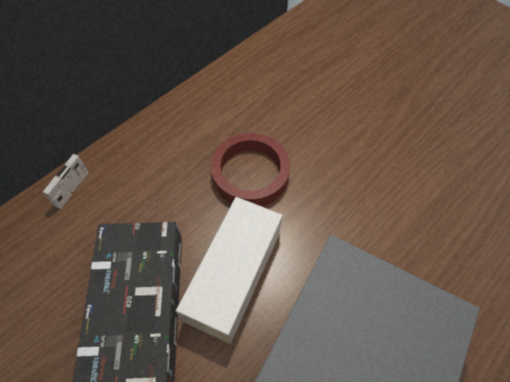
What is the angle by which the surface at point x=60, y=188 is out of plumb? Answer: 0 deg
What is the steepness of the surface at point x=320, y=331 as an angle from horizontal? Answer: 0 deg
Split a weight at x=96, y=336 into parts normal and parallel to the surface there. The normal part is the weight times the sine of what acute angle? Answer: 90 deg
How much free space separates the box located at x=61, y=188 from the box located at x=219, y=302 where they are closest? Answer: 20.4 cm
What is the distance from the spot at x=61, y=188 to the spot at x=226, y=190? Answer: 20.0 cm
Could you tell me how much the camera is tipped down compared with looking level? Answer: 60 deg
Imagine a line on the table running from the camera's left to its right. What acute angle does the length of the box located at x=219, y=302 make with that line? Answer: 66 deg
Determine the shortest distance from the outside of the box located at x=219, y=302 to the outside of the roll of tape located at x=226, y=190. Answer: 1.3 cm
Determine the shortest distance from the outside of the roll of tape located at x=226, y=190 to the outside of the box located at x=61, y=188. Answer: 16.1 cm
